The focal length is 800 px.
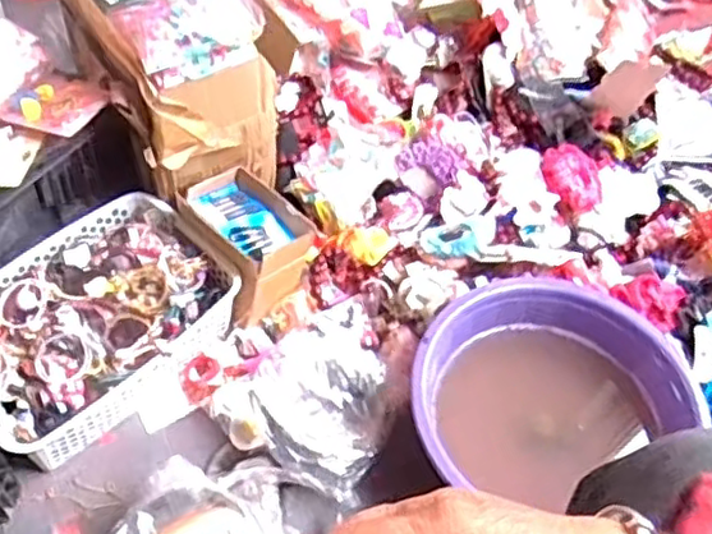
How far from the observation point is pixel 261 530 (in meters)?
0.746

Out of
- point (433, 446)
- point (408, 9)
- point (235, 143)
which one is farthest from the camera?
point (408, 9)

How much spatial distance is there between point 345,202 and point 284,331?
189 mm

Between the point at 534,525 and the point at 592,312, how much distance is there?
63.6 cm

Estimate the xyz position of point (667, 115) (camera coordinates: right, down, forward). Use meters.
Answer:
(0.459, -0.223, 1.201)

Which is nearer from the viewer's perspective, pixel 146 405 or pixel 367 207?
pixel 146 405

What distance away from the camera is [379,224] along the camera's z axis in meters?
1.025

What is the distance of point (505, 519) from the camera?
0.983ft

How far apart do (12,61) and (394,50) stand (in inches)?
22.27

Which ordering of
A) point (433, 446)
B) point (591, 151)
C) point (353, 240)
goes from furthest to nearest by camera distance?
point (591, 151) → point (353, 240) → point (433, 446)

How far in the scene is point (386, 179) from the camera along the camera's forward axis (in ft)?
3.394

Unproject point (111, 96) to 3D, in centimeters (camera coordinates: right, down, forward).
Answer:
(-25.3, -17.7, 81.5)

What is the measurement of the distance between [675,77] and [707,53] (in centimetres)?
17.7

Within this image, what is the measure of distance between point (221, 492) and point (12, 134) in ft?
1.429

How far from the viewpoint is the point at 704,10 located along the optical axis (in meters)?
1.439

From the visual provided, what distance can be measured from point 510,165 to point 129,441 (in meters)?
0.596

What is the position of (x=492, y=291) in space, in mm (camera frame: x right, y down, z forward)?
(149, 27, 881)

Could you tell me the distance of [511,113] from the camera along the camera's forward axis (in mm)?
1134

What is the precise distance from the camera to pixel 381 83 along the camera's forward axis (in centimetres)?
119.0

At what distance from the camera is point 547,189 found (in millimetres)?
1056

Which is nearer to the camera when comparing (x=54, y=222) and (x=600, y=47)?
(x=54, y=222)

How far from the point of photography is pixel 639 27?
128.3 centimetres
